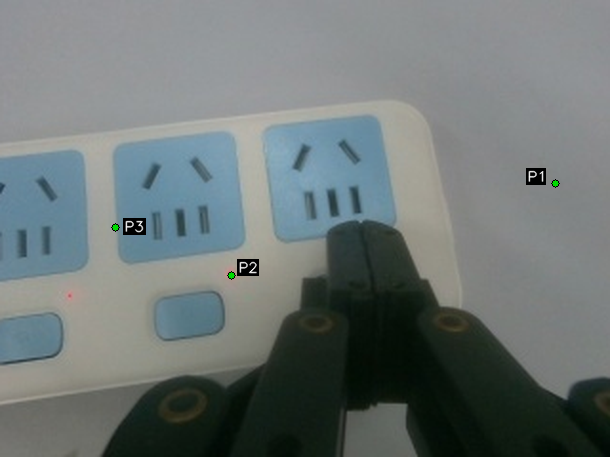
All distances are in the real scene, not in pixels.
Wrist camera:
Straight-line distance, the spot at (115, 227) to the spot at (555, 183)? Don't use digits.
Fifteen centimetres.

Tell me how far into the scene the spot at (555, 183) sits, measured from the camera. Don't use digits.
Fifteen centimetres.

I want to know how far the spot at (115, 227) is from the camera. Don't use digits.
Eleven centimetres.

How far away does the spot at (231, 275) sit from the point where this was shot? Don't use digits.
Eleven centimetres.

